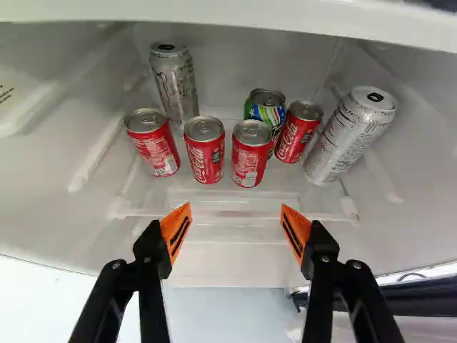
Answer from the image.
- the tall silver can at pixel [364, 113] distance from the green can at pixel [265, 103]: 12.4 centimeters
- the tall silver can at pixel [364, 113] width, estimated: 6.3 centimeters
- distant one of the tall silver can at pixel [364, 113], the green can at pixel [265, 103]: the green can
